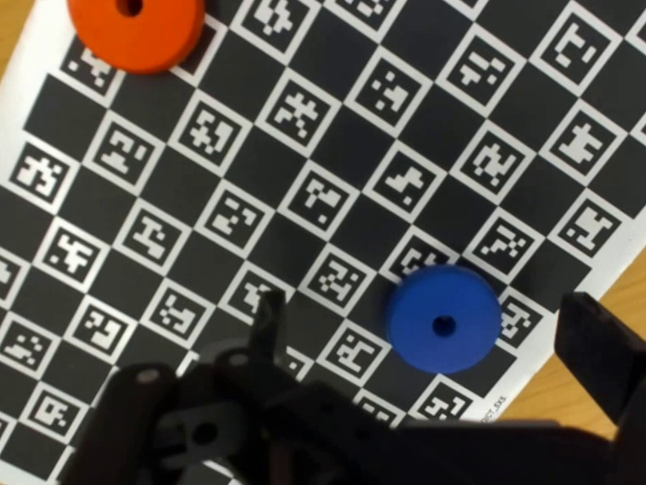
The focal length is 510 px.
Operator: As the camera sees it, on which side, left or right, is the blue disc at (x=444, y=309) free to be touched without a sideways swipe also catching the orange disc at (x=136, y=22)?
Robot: right
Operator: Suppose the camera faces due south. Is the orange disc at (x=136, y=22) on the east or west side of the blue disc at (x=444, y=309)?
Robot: east
